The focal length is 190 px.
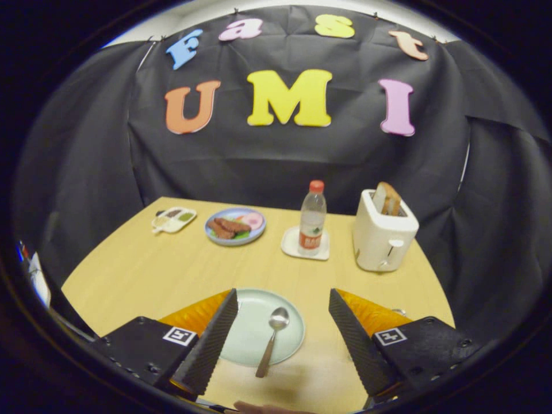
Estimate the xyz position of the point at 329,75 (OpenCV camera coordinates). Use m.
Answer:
(0.203, -0.614, 0.531)

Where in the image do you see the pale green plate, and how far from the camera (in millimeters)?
[250, 334], 269 millimeters

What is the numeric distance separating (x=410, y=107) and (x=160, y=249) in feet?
3.674

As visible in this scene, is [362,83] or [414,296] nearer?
[414,296]

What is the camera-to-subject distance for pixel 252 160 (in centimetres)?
75.9

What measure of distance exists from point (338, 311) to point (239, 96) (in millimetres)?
847

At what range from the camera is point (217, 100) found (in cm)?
66.1

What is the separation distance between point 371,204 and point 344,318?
1.271 feet

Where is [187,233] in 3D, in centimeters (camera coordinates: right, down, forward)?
(-31.3, 10.3, 59.3)

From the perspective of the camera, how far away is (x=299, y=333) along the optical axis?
0.260 metres

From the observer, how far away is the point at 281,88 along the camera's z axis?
59.9 centimetres

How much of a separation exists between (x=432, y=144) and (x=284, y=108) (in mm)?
663

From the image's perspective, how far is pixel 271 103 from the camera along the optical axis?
0.637m

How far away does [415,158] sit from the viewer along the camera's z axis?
23.55 inches

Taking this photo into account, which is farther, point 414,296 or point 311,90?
point 311,90

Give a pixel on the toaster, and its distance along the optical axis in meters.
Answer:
(384, 236), 0.347 meters

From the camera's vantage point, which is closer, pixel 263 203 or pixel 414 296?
pixel 414 296

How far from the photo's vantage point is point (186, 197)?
0.901 m

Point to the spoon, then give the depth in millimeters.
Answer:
[271, 341], 254 millimeters

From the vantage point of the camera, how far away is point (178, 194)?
903 millimetres
